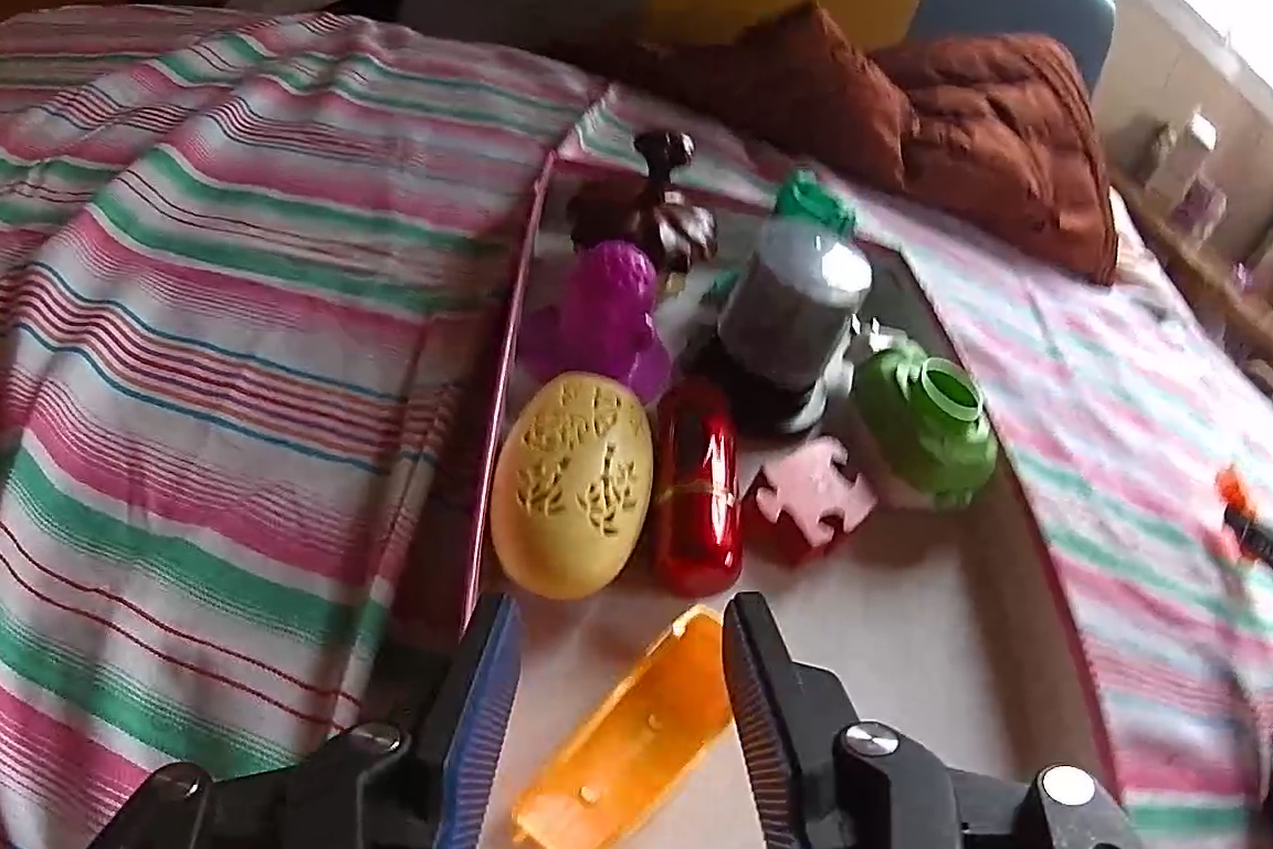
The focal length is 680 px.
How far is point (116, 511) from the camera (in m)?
0.159
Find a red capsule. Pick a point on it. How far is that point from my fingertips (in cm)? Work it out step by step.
Where the fingertips would meet: at (619, 606), depth ≈ 13.1 cm
Red capsule: at (697, 485), depth ≈ 18.9 cm
Ahead = object depth - fingertip depth = 18.9 - 13.1 = 5.8 cm
Right of the fingertips ≈ 2.2 cm
Down from the fingertips ≈ -1.9 cm
Distance = sqrt(ahead^2 + right^2 + down^2) = sqrt(5.8^2 + 2.2^2 + (-1.9)^2) = 6.5 cm
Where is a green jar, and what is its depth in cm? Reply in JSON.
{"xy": [929, 430], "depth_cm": 21.5}
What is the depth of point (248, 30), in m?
0.406
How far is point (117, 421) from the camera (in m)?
0.179
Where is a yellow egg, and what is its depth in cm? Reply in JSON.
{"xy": [576, 496], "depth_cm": 16.9}
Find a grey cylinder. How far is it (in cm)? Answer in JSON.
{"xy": [797, 320], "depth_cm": 21.5}
